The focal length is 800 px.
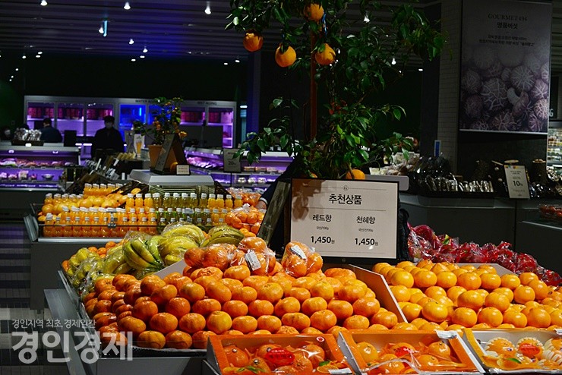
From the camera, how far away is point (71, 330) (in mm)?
3234

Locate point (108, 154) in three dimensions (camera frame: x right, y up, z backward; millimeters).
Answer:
(-2672, 513, -12383)

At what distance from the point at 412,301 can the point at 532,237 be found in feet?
16.4

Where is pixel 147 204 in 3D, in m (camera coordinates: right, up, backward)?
(-1.12, -0.14, -6.72)

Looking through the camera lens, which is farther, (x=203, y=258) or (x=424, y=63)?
(x=424, y=63)

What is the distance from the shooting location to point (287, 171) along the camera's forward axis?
5246 millimetres

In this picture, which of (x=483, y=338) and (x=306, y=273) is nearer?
(x=483, y=338)

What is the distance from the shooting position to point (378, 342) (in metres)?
2.59

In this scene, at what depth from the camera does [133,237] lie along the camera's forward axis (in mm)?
3893

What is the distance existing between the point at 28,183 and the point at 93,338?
427 inches

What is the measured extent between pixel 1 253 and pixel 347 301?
7.97 m

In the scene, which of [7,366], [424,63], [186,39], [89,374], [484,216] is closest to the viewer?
[89,374]

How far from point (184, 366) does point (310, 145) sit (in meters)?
1.21

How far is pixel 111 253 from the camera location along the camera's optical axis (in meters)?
3.90

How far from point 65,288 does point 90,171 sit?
685cm

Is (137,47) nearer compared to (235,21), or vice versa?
(235,21)

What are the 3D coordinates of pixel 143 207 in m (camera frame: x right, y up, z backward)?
(-1.13, -0.17, -6.57)

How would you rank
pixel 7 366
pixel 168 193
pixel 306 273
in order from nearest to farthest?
pixel 306 273 → pixel 7 366 → pixel 168 193

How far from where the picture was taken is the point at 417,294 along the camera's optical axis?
3.07 m

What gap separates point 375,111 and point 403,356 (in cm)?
132

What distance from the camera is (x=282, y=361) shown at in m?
2.37

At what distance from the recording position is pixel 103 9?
13289mm

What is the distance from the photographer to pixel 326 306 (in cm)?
283
